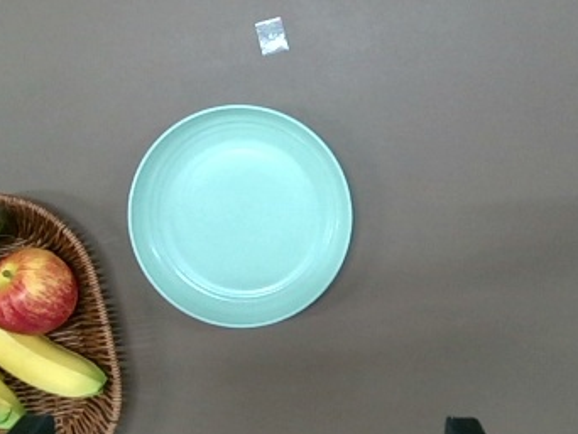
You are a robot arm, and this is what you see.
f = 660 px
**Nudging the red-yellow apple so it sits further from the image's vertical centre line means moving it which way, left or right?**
Left

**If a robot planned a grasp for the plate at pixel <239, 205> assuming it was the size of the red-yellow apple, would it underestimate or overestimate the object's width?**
Underestimate

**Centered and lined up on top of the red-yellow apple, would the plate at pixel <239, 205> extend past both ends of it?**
Yes

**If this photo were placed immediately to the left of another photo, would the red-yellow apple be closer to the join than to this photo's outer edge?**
No

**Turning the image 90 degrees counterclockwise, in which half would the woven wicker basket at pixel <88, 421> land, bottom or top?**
Bottom

